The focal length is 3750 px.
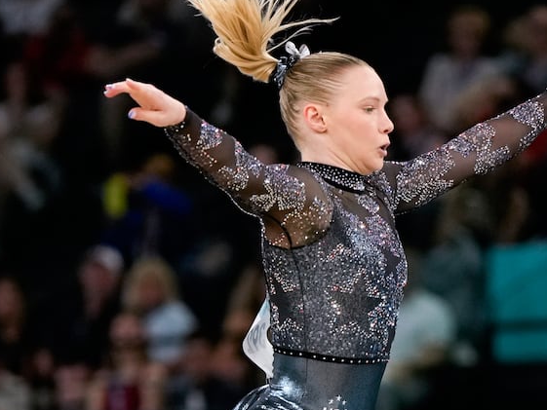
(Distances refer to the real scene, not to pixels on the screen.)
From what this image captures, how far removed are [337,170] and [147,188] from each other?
396 inches

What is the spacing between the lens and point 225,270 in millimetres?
17994

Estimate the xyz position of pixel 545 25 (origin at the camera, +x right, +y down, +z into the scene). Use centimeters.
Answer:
(124, -82, 1712)

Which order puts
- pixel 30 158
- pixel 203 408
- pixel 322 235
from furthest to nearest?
pixel 30 158 > pixel 203 408 > pixel 322 235

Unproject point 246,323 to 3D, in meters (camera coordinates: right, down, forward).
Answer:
(-0.12, 0.52, 16.43)

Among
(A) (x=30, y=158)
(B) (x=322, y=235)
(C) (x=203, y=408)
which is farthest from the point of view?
(A) (x=30, y=158)

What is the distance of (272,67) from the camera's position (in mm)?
8468

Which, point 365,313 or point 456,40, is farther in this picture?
point 456,40

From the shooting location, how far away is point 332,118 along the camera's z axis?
8283 millimetres

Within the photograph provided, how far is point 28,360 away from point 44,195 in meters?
3.23

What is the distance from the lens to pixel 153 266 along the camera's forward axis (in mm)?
17206

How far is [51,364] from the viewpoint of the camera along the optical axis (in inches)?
672

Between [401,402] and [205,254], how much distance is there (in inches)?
87.1

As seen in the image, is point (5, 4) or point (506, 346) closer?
point (506, 346)

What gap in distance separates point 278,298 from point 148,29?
12337mm

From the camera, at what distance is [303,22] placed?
8.49 metres

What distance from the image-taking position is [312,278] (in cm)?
808

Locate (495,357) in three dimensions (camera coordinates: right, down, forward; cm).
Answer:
(95, 65, 1592)

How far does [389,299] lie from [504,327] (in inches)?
283

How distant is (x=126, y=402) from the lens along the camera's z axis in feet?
53.9

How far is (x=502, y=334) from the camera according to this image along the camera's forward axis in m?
16.0

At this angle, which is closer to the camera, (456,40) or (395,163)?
(395,163)

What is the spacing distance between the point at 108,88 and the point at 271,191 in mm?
575
